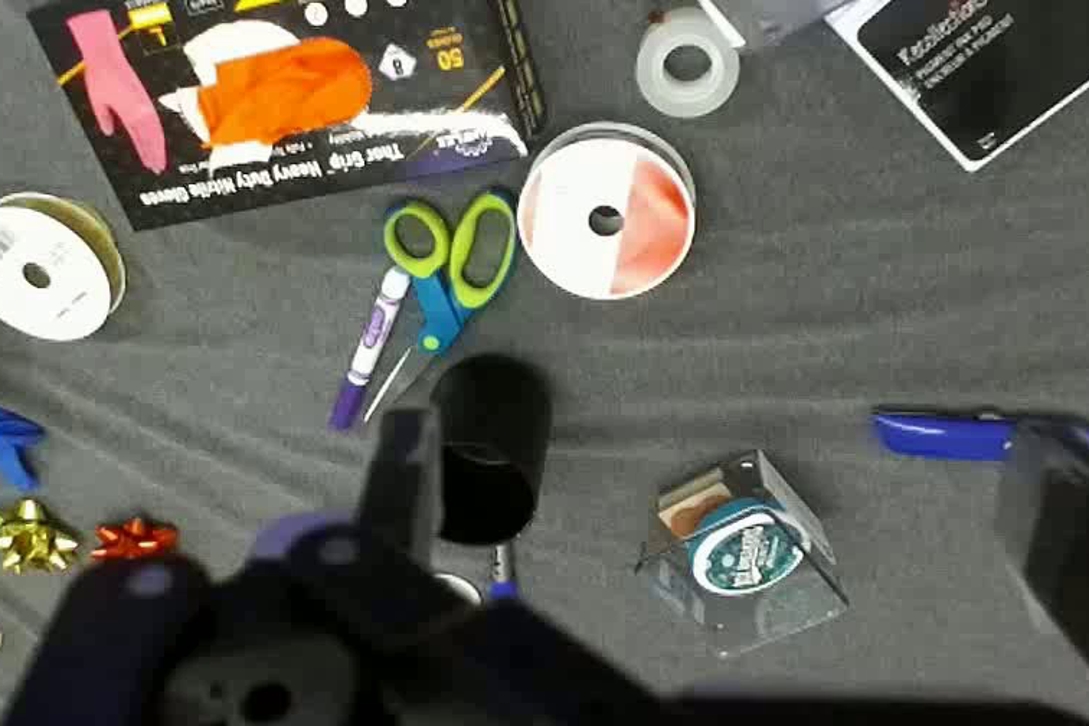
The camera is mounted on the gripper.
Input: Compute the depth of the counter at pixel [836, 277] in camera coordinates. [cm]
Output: approx. 63 centimetres
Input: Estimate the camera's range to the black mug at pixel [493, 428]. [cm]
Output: approx. 63 centimetres
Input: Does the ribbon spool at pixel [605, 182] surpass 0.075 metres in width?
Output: yep
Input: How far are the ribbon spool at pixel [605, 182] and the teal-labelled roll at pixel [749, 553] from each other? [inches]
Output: approx. 11 inches
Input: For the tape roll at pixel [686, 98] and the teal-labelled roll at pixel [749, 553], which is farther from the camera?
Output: the teal-labelled roll
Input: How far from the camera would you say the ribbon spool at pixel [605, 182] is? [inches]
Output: approx. 23 inches
